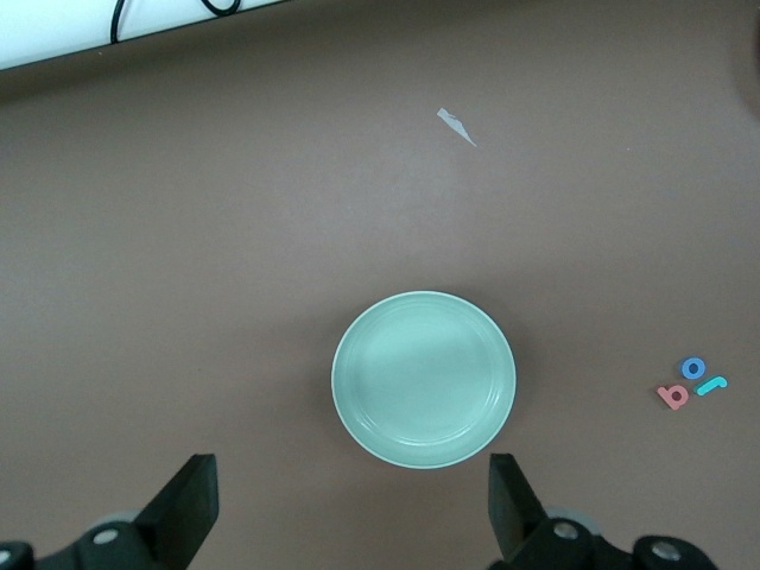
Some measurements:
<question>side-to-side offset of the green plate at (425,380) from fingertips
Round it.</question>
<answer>6 centimeters to the right</answer>
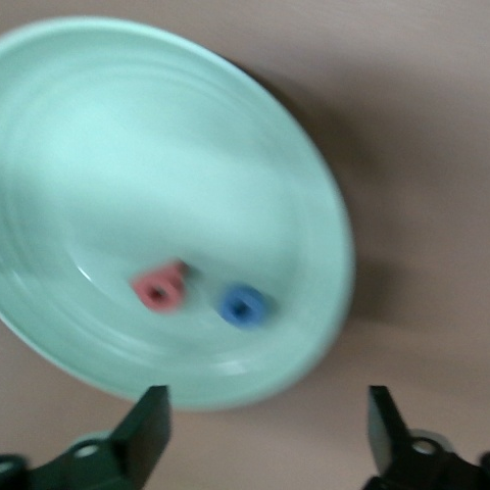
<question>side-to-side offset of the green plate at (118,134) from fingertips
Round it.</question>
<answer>7 centimeters to the left</answer>
